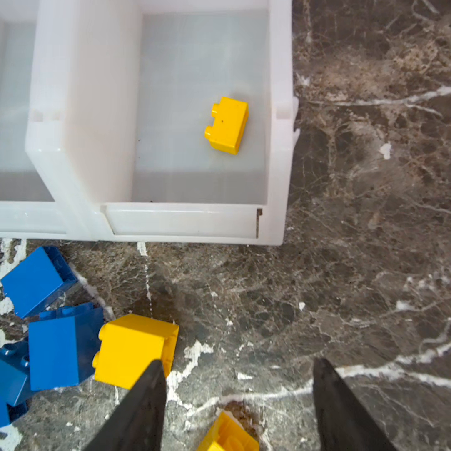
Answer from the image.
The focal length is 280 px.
how far forward must the claw go to be level with the yellow lego located at <229, 113> 0.142 m
Where do I need to move, side to side and up and down, to be pointing at the yellow lego located at <229, 113>? 0.003 m left, 0.059 m up
Checking alignment with the blue brick located at <63, 337>: does the arm go left or right? Left
How far does the hand have to reach forward to get level with the blue brick located at <63, 337>? 0.065 m
Please state the horizontal and vertical adjustment that aligns the gripper's axis with the yellow block located at <229, 446>. 0.003 m left, 0.101 m down
